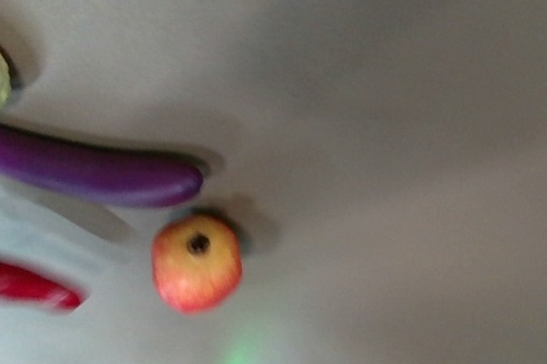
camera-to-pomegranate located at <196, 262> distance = 37.7 centimetres
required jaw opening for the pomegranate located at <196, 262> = 6.8 centimetres
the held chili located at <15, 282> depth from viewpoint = 49.7 centimetres
